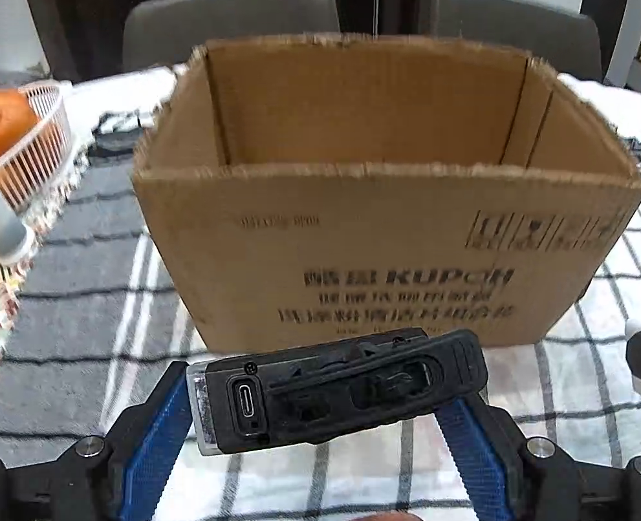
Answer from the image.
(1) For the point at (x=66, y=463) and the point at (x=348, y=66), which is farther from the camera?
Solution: point at (x=348, y=66)
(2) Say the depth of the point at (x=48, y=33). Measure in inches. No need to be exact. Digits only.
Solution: 45
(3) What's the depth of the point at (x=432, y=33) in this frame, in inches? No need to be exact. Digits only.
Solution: 23
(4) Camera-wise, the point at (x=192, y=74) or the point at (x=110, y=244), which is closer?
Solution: point at (x=192, y=74)
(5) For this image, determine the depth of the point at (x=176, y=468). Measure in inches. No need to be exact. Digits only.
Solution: 8
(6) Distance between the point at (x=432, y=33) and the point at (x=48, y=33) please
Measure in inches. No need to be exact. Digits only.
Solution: 60
